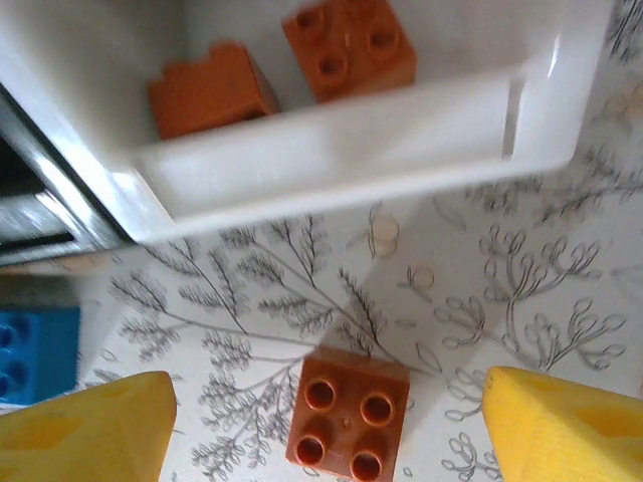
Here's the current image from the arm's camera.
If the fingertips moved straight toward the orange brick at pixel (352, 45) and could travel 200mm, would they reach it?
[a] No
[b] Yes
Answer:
[b]
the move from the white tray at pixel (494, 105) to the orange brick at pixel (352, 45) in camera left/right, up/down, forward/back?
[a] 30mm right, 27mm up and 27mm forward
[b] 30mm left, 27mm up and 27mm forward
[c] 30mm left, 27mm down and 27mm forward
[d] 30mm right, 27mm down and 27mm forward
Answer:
[b]
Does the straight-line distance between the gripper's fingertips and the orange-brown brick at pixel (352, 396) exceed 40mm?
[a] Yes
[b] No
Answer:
[b]
